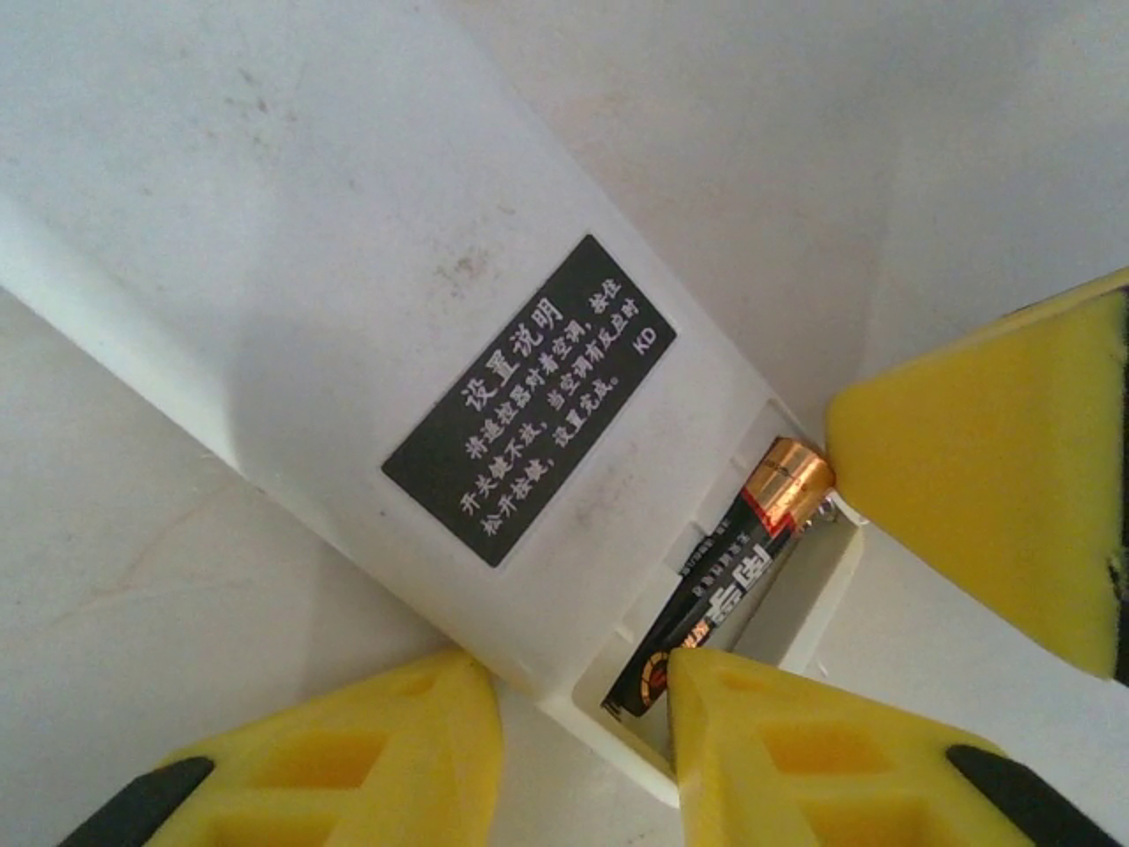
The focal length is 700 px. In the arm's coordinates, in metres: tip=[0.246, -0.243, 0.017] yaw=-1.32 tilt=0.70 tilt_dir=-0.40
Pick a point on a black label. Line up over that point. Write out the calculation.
Black label: at (484, 463)
Going straight down, the gripper lands at: (576, 680)
Offset right in the picture ≈ -0.018 m
Offset up in the picture ≈ 0.029 m
Picture right, in the arm's axes = (cos(yaw), sin(yaw)) = (cos(-1.32), sin(-1.32)) = (0.248, -0.969)
Picture up, in the arm's axes = (-sin(yaw), cos(yaw)) = (0.969, 0.248)
Move = offset right × picture right + offset up × picture up = -0.018 × (0.248, -0.969) + 0.029 × (0.969, 0.248) = (0.024, 0.025) m
New position = tip + move = (0.246, -0.243) + (0.024, 0.025) = (0.270, -0.218) m
Distance to move = √(0.024² + 0.025²) = 0.035 m
Lined up before the move (within 0.02 m)? 0.035 ≥ 0.02, so no
